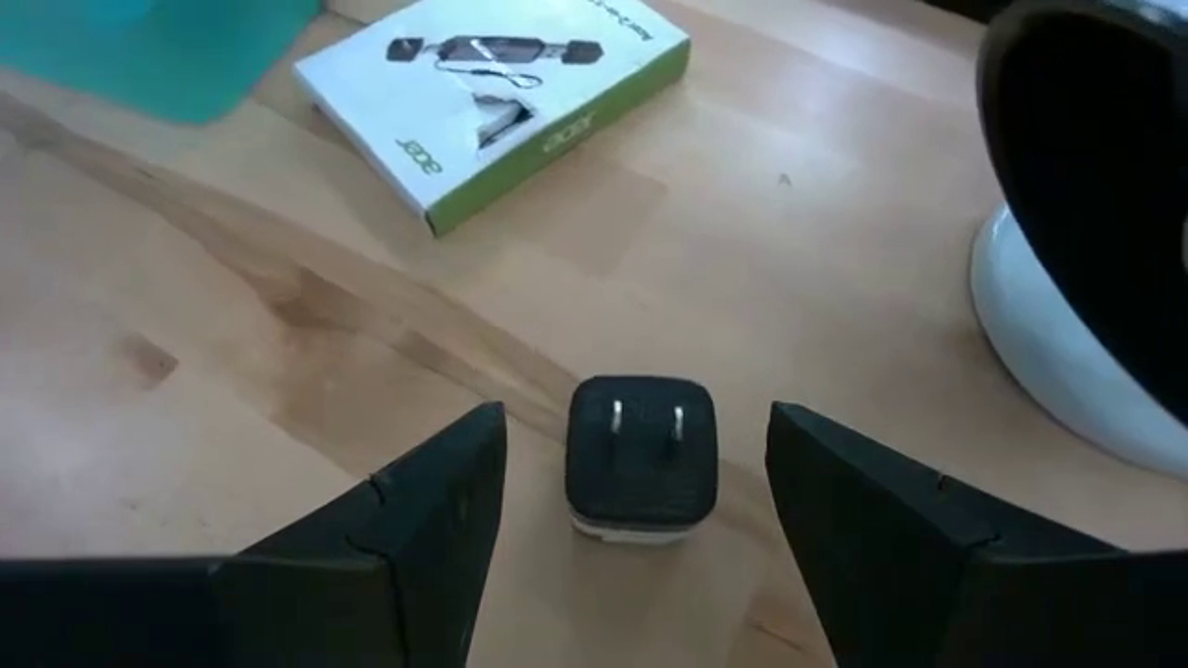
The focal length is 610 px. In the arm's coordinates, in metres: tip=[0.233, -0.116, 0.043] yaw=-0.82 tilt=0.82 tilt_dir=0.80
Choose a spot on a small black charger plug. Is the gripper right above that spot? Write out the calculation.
Small black charger plug: pixel (639, 472)
Spot straight below the gripper: (647, 456)
Gap right in the image ~ -0.002 m
Gap up in the image ~ -0.004 m
Image right, in the arm's axes = (cos(yaw), sin(yaw)) = (cos(-0.82), sin(-0.82)) = (0.682, -0.731)
Image up, in the arm's axes = (-sin(yaw), cos(yaw)) = (0.731, 0.682)
Move = gap right * image right + gap up * image up = -0.002 * (0.682, -0.731) + (-0.004) * (0.731, 0.682) = (-0.004, -0.001) m
Target = tip + move = (0.233, -0.116) + (-0.004, -0.001) = (0.229, -0.117) m
Length of the move = sqrt((-0.004)**2 + (-0.001)**2) = 0.004 m
Lined up (within 0.02 m)? 0.004 < 0.02, so yes
